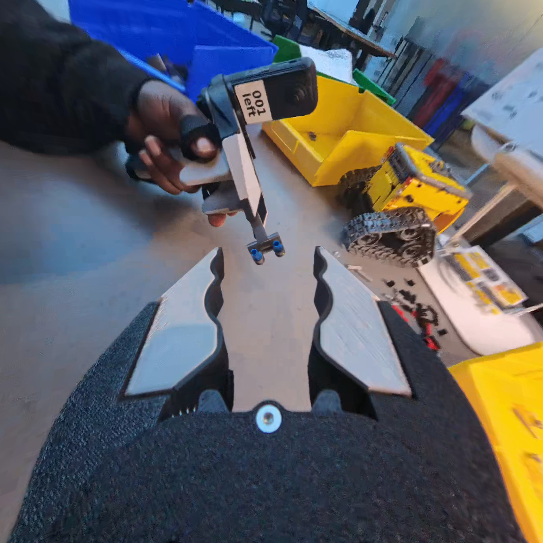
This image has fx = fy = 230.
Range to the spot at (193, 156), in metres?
0.191 metres
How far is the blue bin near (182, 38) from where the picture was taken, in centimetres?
49.1 centimetres
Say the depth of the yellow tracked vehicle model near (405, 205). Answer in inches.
12.1 inches
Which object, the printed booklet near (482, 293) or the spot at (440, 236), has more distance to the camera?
The spot at (440, 236)
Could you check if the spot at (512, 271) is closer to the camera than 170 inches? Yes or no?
Yes
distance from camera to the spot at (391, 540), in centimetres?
3.7 centimetres
